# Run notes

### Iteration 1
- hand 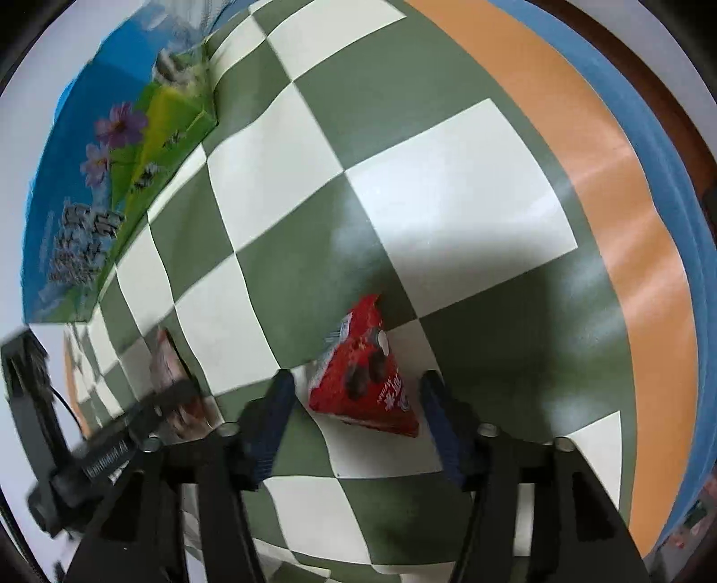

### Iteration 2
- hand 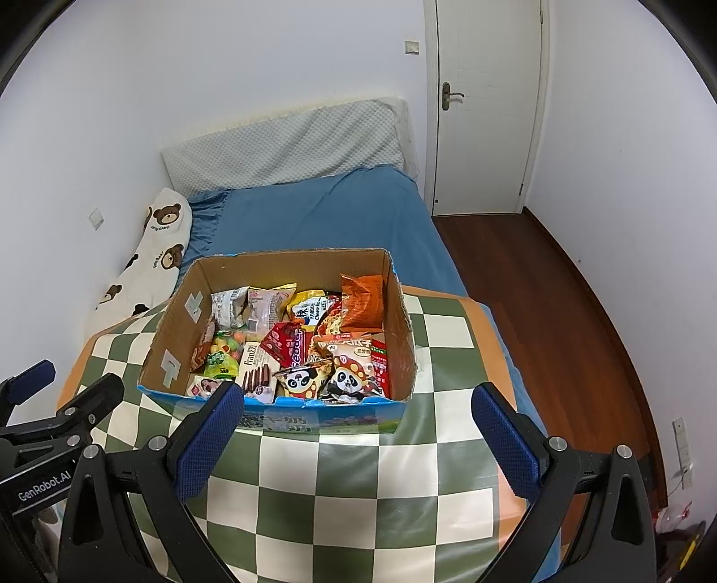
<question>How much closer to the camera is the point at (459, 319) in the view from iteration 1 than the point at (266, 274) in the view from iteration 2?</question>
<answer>0.339 m</answer>
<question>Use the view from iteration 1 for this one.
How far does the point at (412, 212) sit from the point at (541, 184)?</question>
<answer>0.052 m</answer>
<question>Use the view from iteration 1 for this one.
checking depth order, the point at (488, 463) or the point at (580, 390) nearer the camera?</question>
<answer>the point at (488, 463)</answer>
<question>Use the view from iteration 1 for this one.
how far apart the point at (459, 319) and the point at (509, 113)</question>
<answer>0.086 m</answer>
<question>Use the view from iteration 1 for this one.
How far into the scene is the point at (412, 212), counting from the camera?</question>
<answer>0.099 m</answer>
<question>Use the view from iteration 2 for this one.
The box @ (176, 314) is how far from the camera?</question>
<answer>0.354 m</answer>
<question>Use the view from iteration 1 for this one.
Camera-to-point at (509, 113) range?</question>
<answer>0.079 m</answer>
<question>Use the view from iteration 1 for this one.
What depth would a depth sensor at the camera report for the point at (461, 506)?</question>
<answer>0.103 m</answer>
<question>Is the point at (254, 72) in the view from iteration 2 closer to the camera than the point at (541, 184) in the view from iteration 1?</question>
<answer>no</answer>
